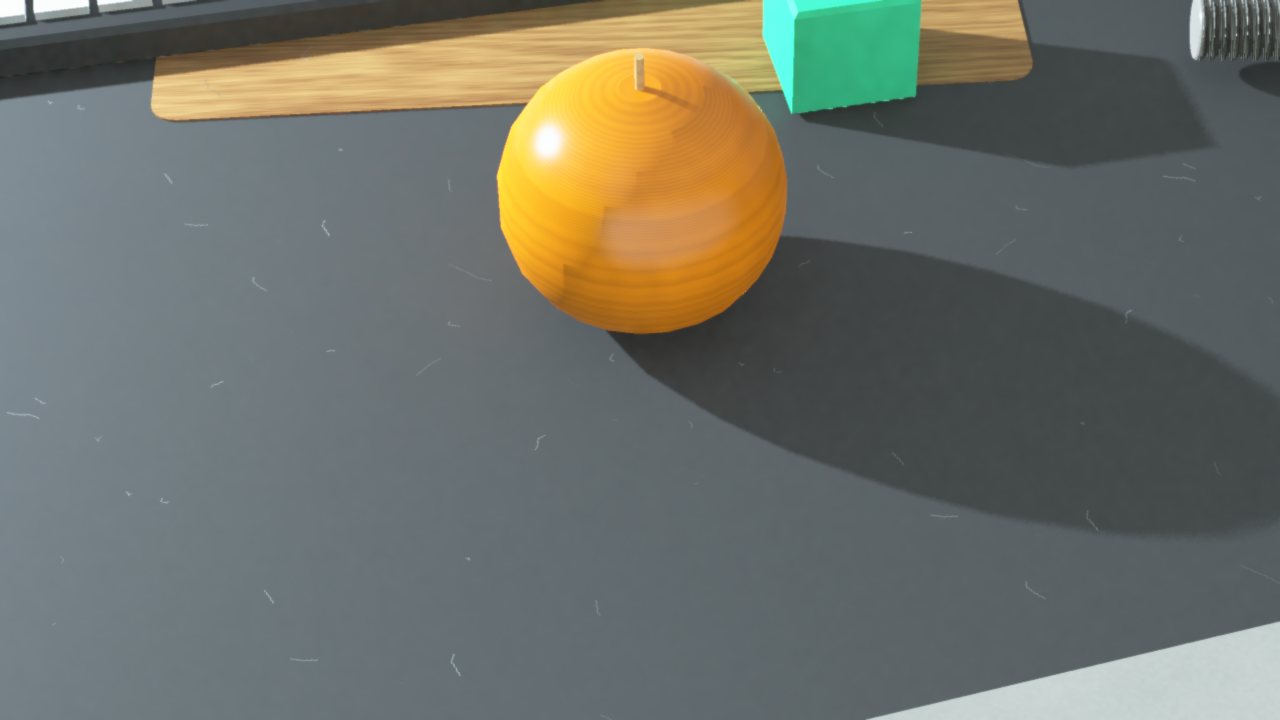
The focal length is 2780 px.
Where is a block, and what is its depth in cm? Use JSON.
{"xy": [843, 50], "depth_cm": 80.3}
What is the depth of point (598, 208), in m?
0.706
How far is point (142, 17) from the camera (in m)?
0.835
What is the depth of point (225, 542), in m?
0.703
